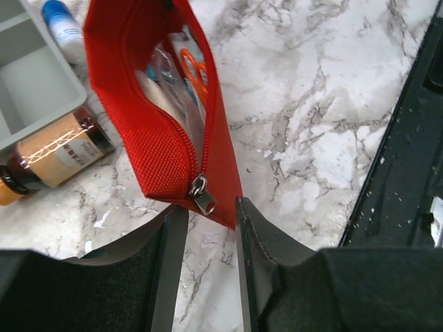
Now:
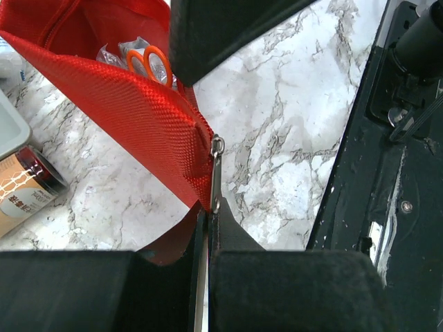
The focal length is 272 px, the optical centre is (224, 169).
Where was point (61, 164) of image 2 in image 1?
[112, 131]
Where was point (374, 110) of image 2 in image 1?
[434, 79]
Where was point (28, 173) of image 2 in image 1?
[81, 127]
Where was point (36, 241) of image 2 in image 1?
[84, 194]
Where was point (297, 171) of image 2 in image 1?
[340, 140]
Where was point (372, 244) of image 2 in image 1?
[434, 221]
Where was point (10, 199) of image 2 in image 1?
[64, 147]
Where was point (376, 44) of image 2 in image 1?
[437, 16]
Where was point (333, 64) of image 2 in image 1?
[384, 38]
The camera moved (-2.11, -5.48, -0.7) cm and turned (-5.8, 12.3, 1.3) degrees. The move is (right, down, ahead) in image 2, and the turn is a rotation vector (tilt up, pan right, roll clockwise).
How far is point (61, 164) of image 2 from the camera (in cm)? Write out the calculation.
Match in image 1: (112, 131)
Lens distortion: small
Corrected for the turn = (112, 131) rotated by (5.8, -12.3, -1.3) degrees = (31, 99)
Parallax in y = 99 - 164 = -65 px
Pixels from centre = 99 - 169 = -70 px
Depth = (focal length · move down - pixels from centre · move ahead) / parallax = (272 · (-5.48) - (-70) · (-0.7)) / (-65) = (-1490.56 - 49) / (-65) = -1539.56 / (-65) = 23.7 cm
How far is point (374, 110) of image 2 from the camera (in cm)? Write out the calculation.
Match in image 1: (434, 79)
Lens distortion: small
Corrected for the turn = (434, 79) rotated by (5.8, -12.3, -1.3) degrees = (357, 57)
Parallax in y = 57 - 110 = -53 px
Pixels from centre = 57 - 169 = -112 px
Depth = (focal length · move down - pixels from centre · move ahead) / parallax = (272 · (-5.48) - (-112) · (-0.7)) / (-53) = (-1490.56 - 78.4) / (-53) = -1568.96 / (-53) = 29.6 cm
